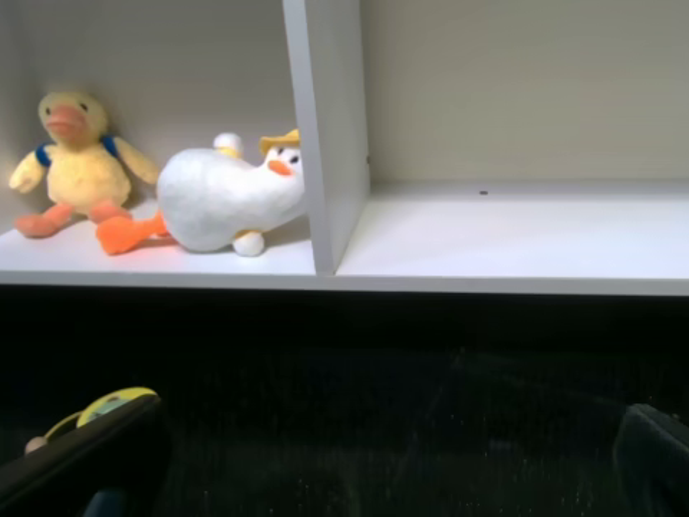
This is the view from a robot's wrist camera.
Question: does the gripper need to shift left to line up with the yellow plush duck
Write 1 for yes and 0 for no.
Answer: 1

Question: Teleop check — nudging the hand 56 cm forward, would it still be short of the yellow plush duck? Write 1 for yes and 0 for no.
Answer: 0

